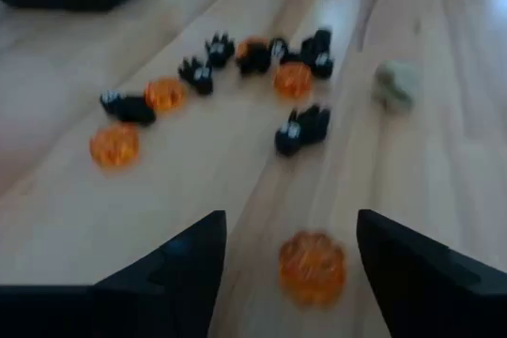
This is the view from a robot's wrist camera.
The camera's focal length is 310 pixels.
the depth move for the orange pumpkin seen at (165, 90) to reach the orange Halloween decoration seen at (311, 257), relative to the camera, is closer
direction to move the orange Halloween decoration to reach the orange pumpkin, left or right: left
The answer for where the orange Halloween decoration is vertically in the image relative to the orange pumpkin is down.
